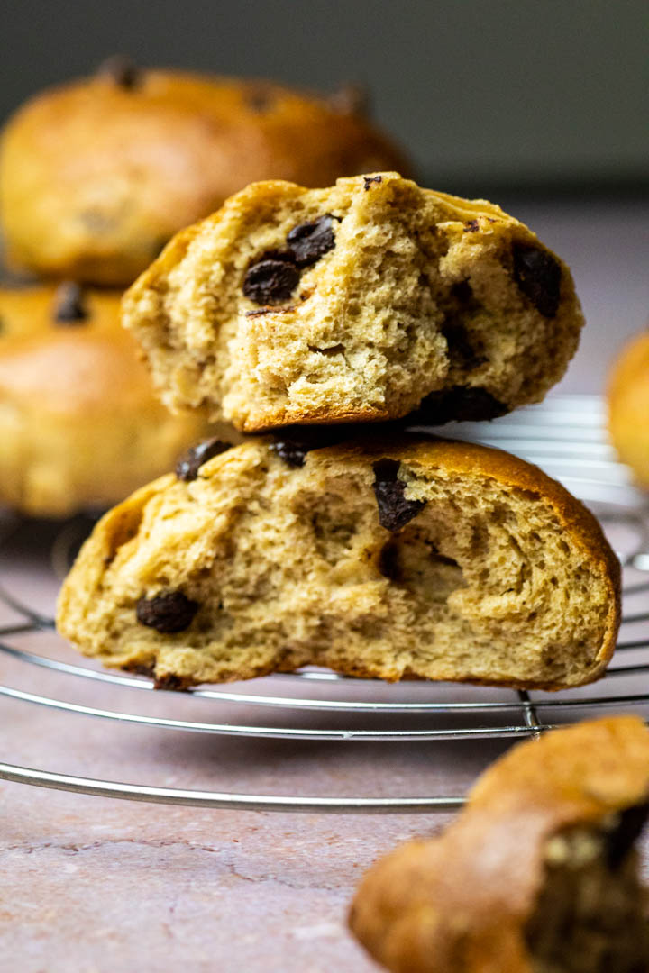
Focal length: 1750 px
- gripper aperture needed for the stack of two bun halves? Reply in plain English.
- The width of the stack of two bun halves is 7.7 cm.
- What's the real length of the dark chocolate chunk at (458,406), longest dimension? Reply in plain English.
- In real life, the dark chocolate chunk at (458,406) is about 1.5 cm long.
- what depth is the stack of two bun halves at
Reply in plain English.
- Seen from the camera, the stack of two bun halves lies at a depth of 26.7 cm.
